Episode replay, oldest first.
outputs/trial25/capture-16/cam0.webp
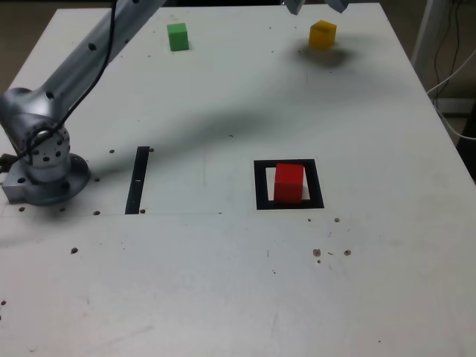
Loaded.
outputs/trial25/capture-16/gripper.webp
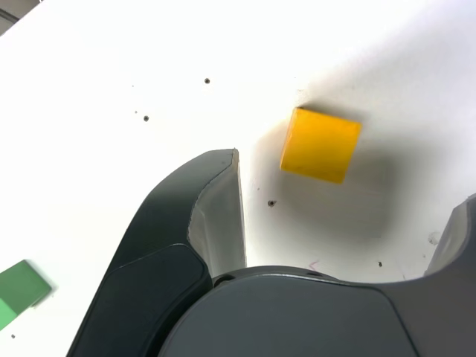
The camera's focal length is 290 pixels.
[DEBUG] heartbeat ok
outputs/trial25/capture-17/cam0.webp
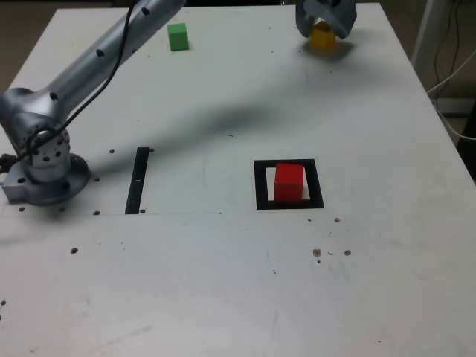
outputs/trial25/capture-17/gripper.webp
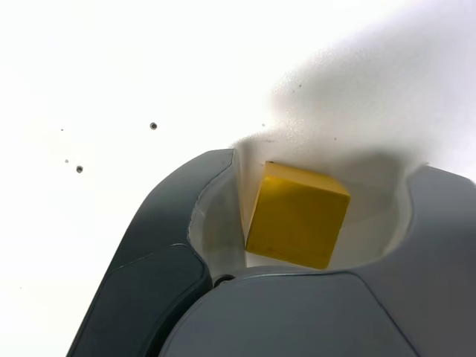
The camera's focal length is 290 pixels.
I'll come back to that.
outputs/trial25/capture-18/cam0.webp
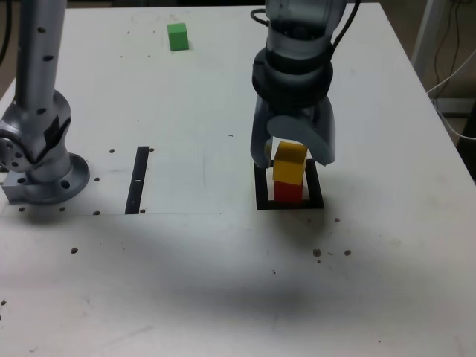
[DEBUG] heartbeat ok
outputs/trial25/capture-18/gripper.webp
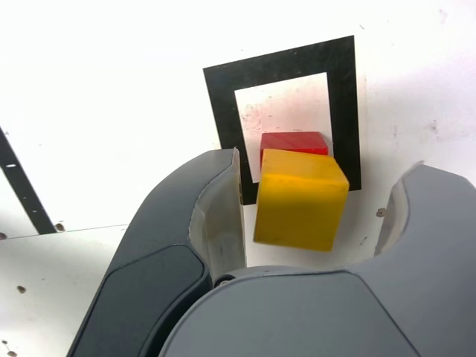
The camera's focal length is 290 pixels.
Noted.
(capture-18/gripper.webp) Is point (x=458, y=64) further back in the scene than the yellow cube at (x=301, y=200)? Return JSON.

{"value": true}

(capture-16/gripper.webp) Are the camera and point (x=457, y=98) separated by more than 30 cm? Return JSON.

{"value": false}

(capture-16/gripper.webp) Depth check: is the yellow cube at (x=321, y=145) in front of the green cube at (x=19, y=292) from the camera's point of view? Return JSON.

{"value": true}

